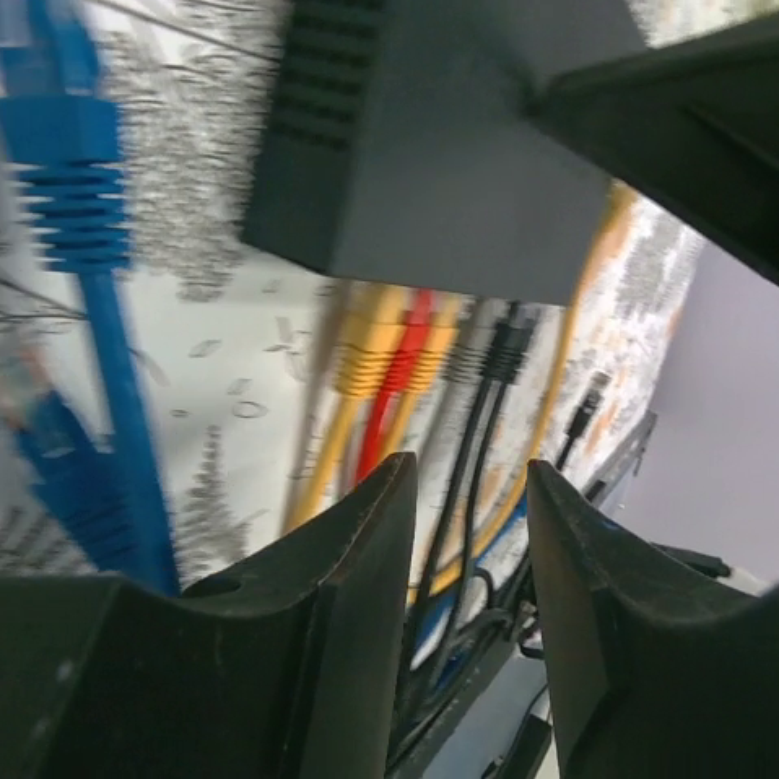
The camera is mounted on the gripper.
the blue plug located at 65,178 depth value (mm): 89
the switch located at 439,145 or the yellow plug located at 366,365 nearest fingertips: yellow plug
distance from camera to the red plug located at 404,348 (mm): 177
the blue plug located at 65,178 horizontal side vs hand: left
